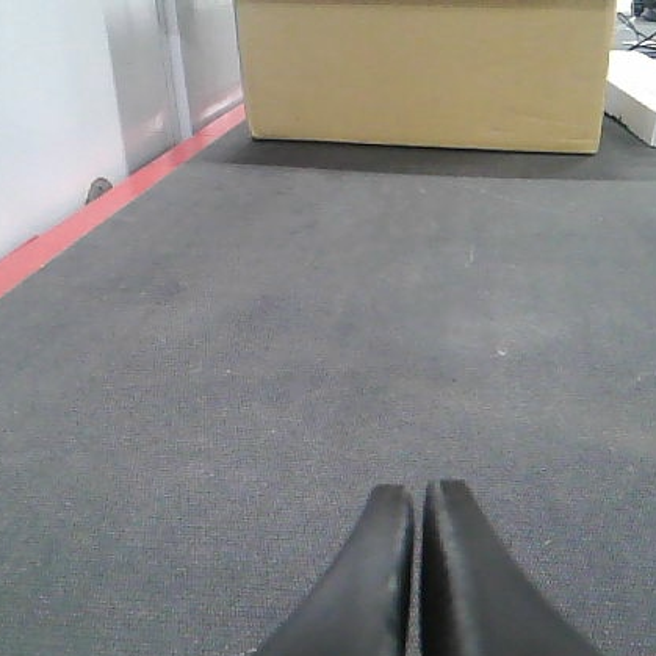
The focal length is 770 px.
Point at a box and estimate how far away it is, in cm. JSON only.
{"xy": [476, 74], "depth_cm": 95.6}
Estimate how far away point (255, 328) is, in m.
0.541
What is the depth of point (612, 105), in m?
1.176
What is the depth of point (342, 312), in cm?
56.4
